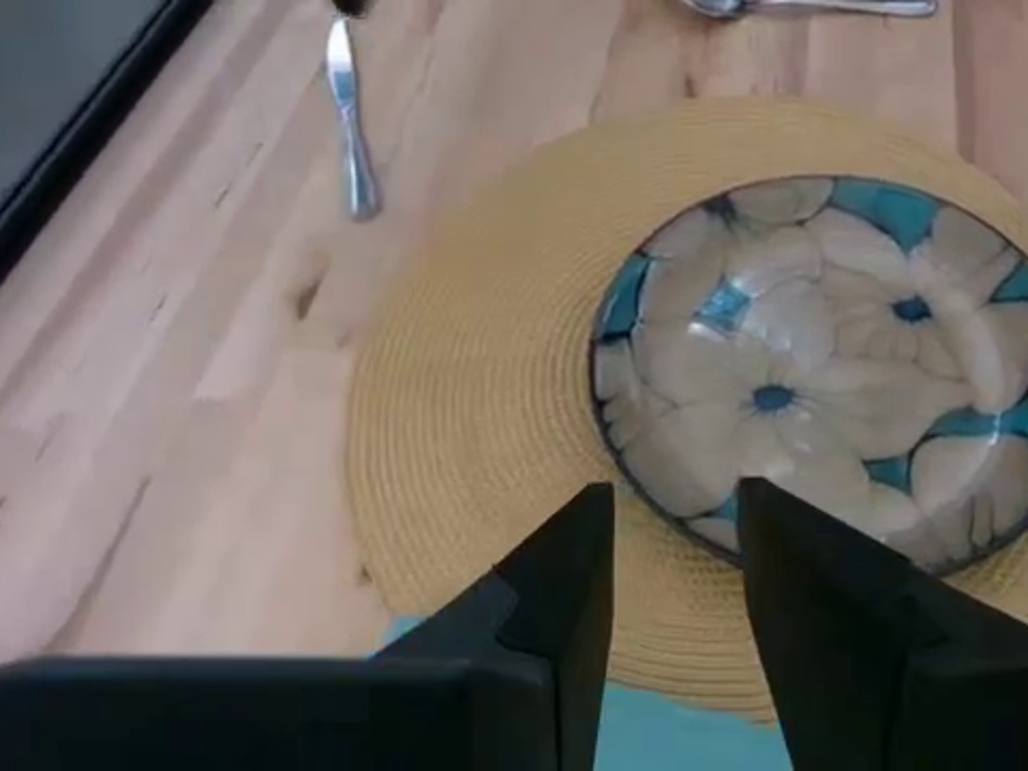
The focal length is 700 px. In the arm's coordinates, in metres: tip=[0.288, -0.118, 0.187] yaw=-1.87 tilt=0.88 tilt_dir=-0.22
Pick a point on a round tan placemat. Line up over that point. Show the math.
Round tan placemat: at (474, 442)
Going straight down, the gripper lands at: (684, 682)
Error right in the picture: about -0.097 m
Error up in the picture: about 0.112 m
Picture right, in the arm's axes = (cos(yaw), sin(yaw)) = (cos(-1.87), sin(-1.87)) = (-0.295, -0.956)
Picture up, in the arm's axes = (-sin(yaw), cos(yaw)) = (0.956, -0.295)
Move = error right * picture right + error up * picture up = -0.097 * (-0.295, -0.956) + 0.112 * (0.956, -0.295) = (0.136, 0.060) m
New position = tip + move = (0.288, -0.118) + (0.136, 0.060) = (0.424, -0.058) m
Length of the move = sqrt(0.136^2 + 0.060^2) = 0.149 m
Lined up to begin with (within 0.02 m)? 0.149 >= 0.02, so no
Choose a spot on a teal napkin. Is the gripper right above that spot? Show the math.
Teal napkin: at (660, 735)
Going straight down, the gripper lands at: (684, 682)
Error right in the picture: about -0.010 m
Error up in the picture: about -0.020 m
Picture right, in the arm's axes = (cos(yaw), sin(yaw)) = (cos(-1.87), sin(-1.87)) = (-0.295, -0.956)
Picture up, in the arm's axes = (-sin(yaw), cos(yaw)) = (0.956, -0.295)
Move = error right * picture right + error up * picture up = -0.010 * (-0.295, -0.956) + (-0.020) * (0.956, -0.295) = (-0.016, 0.015) m
New position = tip + move = (0.288, -0.118) + (-0.016, 0.015) = (0.272, -0.103) m
Length of the move = sqrt((-0.016)^2 + 0.015^2) = 0.022 m
Lined up (within 0.02 m)? 0.022 >= 0.02, so no
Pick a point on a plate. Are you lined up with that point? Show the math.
Plate: at (836, 345)
Going straight down, the gripper lands at: (684, 682)
Error right in the picture: about 0.080 m
Error up in the picture: about 0.147 m
Picture right, in the arm's axes = (cos(yaw), sin(yaw)) = (cos(-1.87), sin(-1.87)) = (-0.295, -0.956)
Picture up, in the arm's axes = (-sin(yaw), cos(yaw)) = (0.956, -0.295)
Move = error right * picture right + error up * picture up = 0.080 * (-0.295, -0.956) + 0.147 * (0.956, -0.295) = (0.117, -0.120) m
New position = tip + move = (0.288, -0.118) + (0.117, -0.120) = (0.405, -0.238) m
Length of the move = sqrt(0.117^2 + (-0.120)^2) = 0.168 m
Lined up (within 0.02 m)? 0.168 >= 0.02, so no
